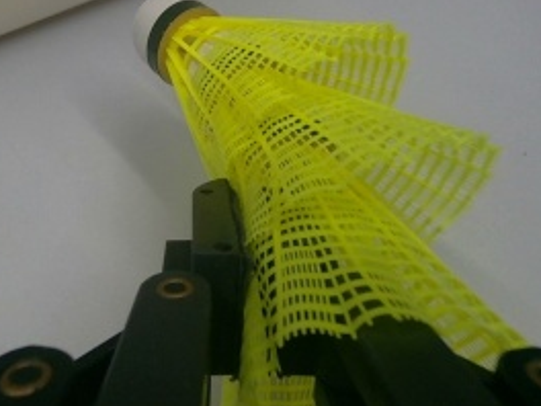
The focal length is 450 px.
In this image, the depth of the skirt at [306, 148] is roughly 8 centimeters.
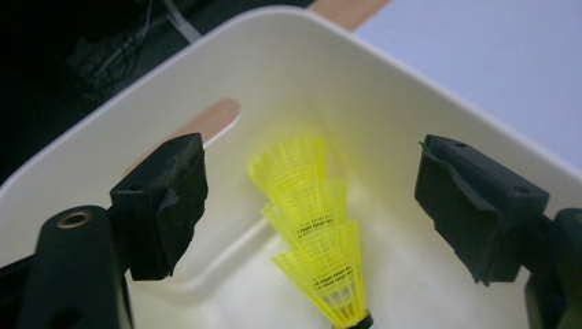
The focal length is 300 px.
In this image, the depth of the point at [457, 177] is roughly 8 centimeters.
